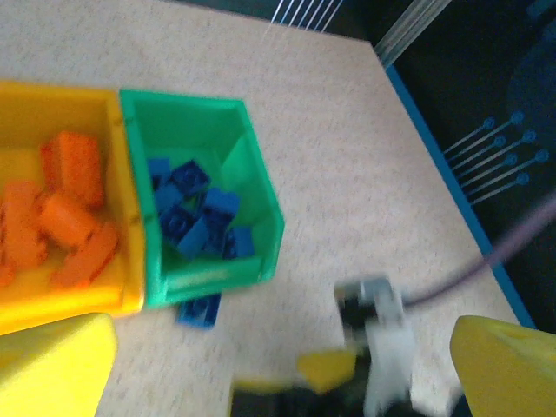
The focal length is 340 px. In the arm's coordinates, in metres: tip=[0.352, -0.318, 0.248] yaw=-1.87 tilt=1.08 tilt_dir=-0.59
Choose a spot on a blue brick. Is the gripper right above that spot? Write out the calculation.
Blue brick: at (200, 312)
Going straight down, the gripper lands at: (147, 377)
Offset right in the picture ≈ 0.030 m
Offset up in the picture ≈ 0.051 m
Picture right, in the arm's axes = (cos(yaw), sin(yaw)) = (cos(-1.87), sin(-1.87)) = (-0.295, -0.956)
Picture up, in the arm's axes = (-sin(yaw), cos(yaw)) = (0.956, -0.295)
Move = offset right × picture right + offset up × picture up = 0.030 × (-0.295, -0.956) + 0.051 × (0.956, -0.295) = (0.040, -0.044) m
New position = tip + move = (0.352, -0.318) + (0.040, -0.044) = (0.392, -0.362) m
Length of the move = √(0.040² + (-0.044)²) = 0.059 m
Lined up (within 0.02 m)? 0.059 ≥ 0.02, so no
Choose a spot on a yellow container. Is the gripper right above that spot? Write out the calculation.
Yellow container: at (36, 112)
Going straight down, the gripper lands at: (147, 377)
Offset right in the picture ≈ -0.133 m
Offset up in the picture ≈ 0.182 m
Picture right, in the arm's axes = (cos(yaw), sin(yaw)) = (cos(-1.87), sin(-1.87)) = (-0.295, -0.956)
Picture up, in the arm's axes = (-sin(yaw), cos(yaw)) = (0.956, -0.295)
Move = offset right × picture right + offset up × picture up = -0.133 × (-0.295, -0.956) + 0.182 × (0.956, -0.295) = (0.213, 0.073) m
New position = tip + move = (0.352, -0.318) + (0.213, 0.073) = (0.565, -0.245) m
Length of the move = √(0.213² + 0.073²) = 0.225 m
Lined up (within 0.02 m)? 0.225 ≥ 0.02, so no
